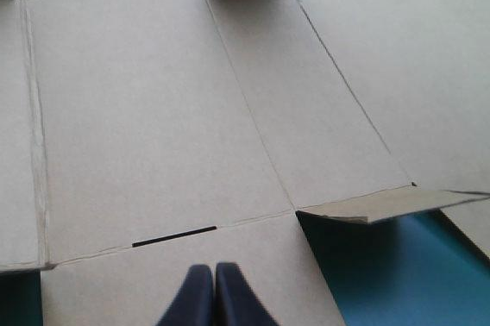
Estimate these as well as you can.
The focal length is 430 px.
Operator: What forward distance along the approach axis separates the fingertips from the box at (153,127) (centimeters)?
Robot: About 26.0 cm along the axis.
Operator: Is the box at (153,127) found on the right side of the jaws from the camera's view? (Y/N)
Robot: N
